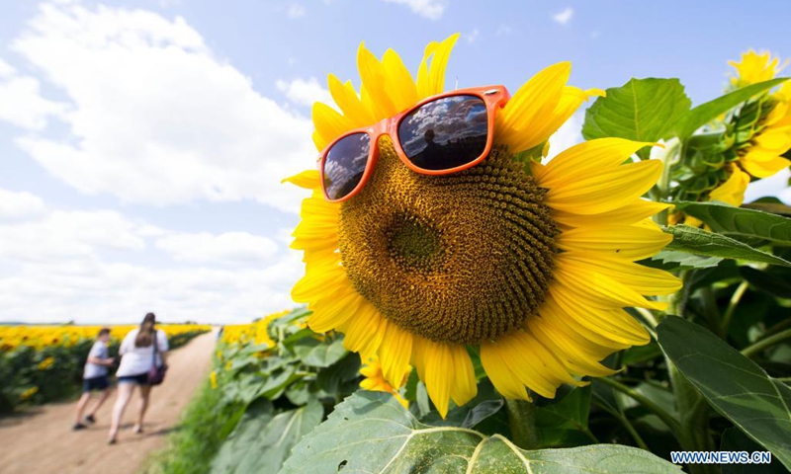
Tip to tip, the yellow petal at x=626, y=273 measures about 7.8 centimeters.
Measured along its longest side, the sunglasses frame at x=393, y=131 is about 14.4 centimeters.
The physical width of the sunflower with sunglasses at x=473, y=231 comes out to 26.4 centimeters.
distance from the sunflower with sunglasses at x=473, y=231 to the sunglasses frame at x=393, y=131 is roughly 9.2 centimeters
Seen from the camera, the sunglasses frame at x=393, y=131 lies at a depth of 38.2 centimeters.
